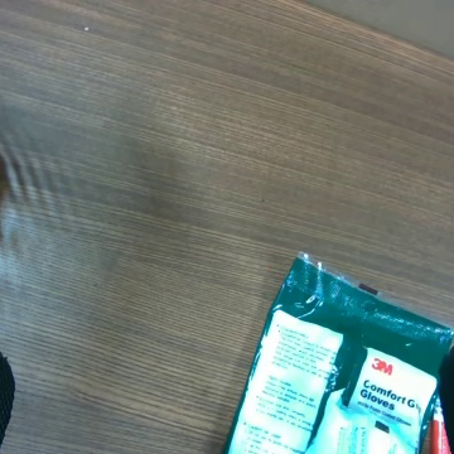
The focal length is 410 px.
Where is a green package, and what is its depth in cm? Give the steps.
Location: (339, 395)
Endpoints: (257, 350), (433, 408)
Span in the image = √((433 − 257)² + (408 − 350)²) = 185 px
Actual span ≈ 13.4 cm
Depth = focal length × actual span ÷ span in the image = 410 × 13.4 ÷ 185 = 29.7 cm
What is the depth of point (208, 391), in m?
0.282
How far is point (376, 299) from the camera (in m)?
0.308
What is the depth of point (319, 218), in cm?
33.4
